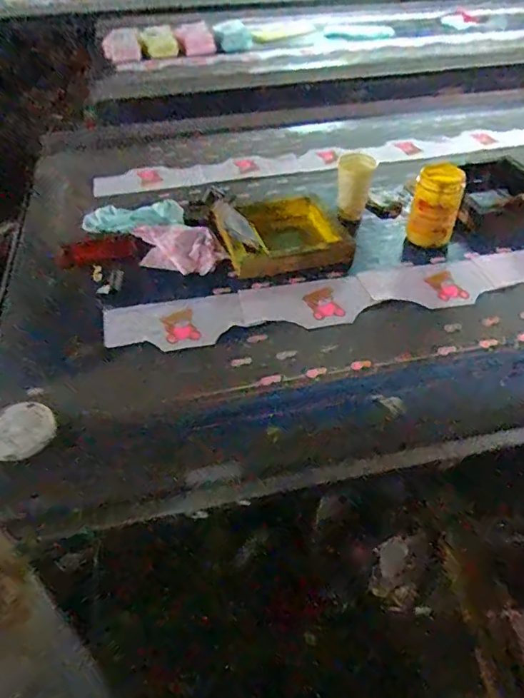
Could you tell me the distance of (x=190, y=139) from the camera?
1.63 metres

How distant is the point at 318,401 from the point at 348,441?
7.6 cm

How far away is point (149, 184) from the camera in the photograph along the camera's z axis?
142.7cm

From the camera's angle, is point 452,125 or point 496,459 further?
point 452,125

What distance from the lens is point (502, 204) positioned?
122.7 cm

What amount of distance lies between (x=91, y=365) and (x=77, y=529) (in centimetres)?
33.6

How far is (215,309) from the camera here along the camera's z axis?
0.93 meters

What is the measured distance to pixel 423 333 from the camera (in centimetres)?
88.7

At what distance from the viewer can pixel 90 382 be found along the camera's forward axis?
2.751 ft

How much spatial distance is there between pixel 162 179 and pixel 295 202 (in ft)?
1.44

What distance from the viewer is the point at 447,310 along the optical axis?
92.8 cm

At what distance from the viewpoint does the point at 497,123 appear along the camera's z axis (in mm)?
1680

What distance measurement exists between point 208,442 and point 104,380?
0.25 m

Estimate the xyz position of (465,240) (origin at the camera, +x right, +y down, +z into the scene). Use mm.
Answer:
(458, -245, 1119)

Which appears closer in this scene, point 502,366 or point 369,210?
point 502,366

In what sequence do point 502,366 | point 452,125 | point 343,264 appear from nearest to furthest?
1. point 502,366
2. point 343,264
3. point 452,125

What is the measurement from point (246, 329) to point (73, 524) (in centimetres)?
44.0

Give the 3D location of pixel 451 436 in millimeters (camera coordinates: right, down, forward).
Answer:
(281, 130, 737)

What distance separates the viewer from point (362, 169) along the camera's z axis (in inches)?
45.52

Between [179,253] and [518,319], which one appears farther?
[179,253]

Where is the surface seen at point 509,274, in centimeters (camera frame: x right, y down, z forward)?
(50.5, -15.2, 101.6)

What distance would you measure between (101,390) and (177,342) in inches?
6.06

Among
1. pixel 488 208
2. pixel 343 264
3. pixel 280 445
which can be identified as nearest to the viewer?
pixel 280 445
